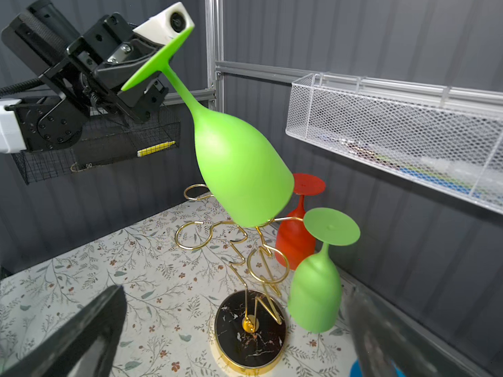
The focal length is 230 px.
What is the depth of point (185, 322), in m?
0.511
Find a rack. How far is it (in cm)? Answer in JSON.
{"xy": [485, 147], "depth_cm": 29.1}
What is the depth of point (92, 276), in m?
0.610
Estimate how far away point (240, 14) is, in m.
0.712
